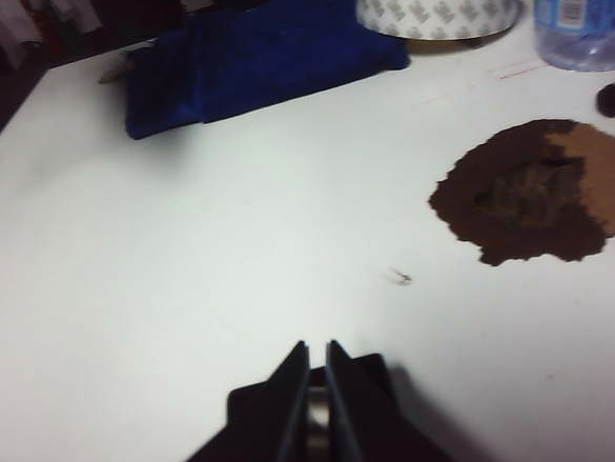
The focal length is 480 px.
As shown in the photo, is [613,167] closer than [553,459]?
No

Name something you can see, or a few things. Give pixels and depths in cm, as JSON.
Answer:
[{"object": "blue cloth", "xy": [250, 58], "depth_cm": 33.9}]

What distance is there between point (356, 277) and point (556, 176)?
0.103 metres

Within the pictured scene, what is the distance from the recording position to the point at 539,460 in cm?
13.1

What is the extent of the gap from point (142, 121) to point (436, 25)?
0.682 feet

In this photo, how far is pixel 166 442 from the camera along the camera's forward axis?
157mm

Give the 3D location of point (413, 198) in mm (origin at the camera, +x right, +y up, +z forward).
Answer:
(49, 15, 221)

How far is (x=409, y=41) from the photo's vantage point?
34.7 cm

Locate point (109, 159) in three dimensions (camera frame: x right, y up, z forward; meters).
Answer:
(-0.132, 0.048, 0.320)

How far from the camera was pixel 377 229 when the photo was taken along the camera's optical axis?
0.210m

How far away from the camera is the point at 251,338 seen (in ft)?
0.592

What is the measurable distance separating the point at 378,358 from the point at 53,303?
160 mm

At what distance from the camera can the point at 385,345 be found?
0.167 metres

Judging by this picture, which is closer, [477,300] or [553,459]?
[553,459]

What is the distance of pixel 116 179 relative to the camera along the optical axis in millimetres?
297

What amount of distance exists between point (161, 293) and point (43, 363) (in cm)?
5.3

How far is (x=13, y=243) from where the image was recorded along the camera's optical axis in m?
0.271

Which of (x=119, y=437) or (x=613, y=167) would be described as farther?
(x=613, y=167)
